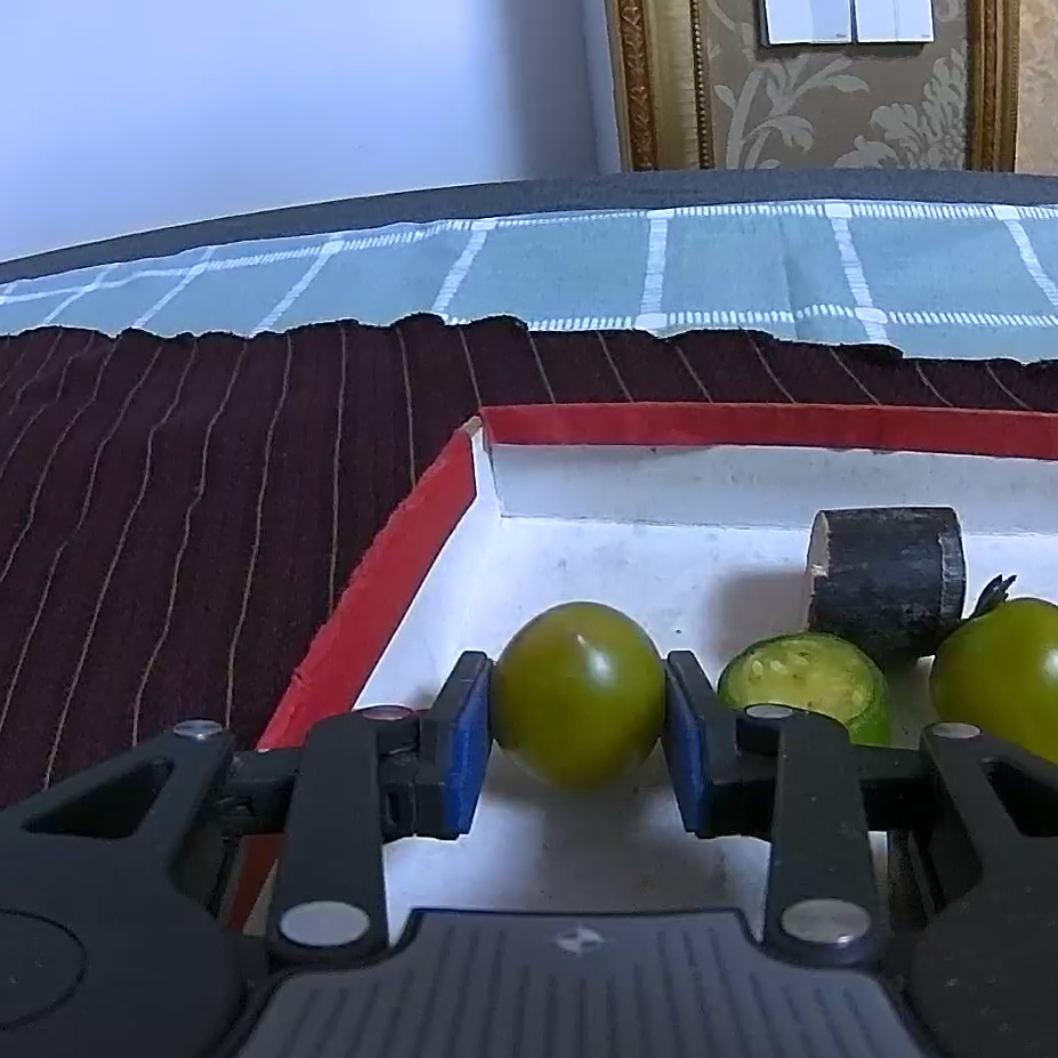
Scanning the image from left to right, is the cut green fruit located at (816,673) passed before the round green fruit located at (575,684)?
No
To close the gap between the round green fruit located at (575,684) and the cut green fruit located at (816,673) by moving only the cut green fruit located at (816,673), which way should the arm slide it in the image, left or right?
Left
